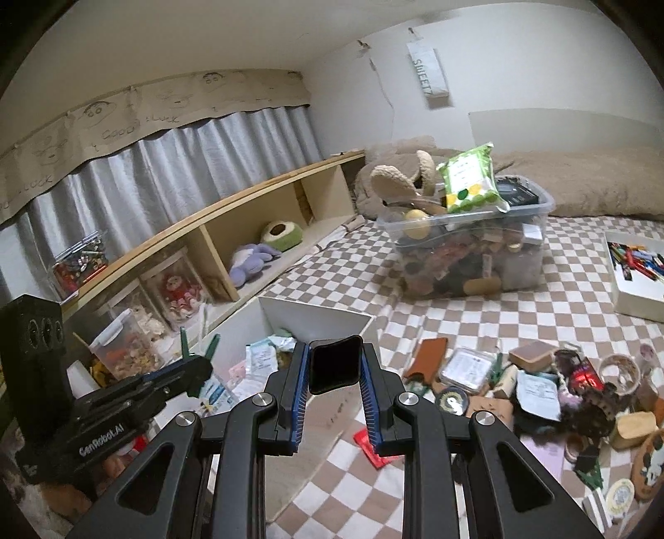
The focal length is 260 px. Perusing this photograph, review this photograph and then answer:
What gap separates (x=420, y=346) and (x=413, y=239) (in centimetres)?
19.3

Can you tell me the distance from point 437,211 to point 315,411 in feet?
1.205

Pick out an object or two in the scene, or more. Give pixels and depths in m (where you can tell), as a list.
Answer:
- green packet [471, 183]: 0.352 m
- wooden shelf [249, 232]: 0.987 m
- clear bin [469, 249]
- green clip [212, 346]
- red packet [368, 450]

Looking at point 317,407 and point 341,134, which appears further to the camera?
point 341,134

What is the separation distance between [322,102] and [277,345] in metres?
1.329

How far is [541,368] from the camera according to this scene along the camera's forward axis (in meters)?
0.219

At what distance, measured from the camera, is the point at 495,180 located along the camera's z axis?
1.269 feet

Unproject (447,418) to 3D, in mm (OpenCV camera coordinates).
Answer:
(37, 44, 69)

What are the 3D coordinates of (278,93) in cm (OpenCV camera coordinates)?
(-30.4, -104.2, 110.2)

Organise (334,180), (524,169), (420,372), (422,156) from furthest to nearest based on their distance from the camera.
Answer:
(334,180) > (524,169) > (422,156) > (420,372)

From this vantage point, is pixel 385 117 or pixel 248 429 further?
pixel 385 117

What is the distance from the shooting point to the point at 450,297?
456 millimetres

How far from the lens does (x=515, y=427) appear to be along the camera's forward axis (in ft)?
0.606

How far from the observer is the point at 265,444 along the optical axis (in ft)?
0.203

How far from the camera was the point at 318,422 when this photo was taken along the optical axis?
0.232 meters

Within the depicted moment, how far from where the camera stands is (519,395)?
18.7cm

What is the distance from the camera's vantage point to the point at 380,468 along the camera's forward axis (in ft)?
0.709

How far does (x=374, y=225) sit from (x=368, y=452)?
0.791 meters
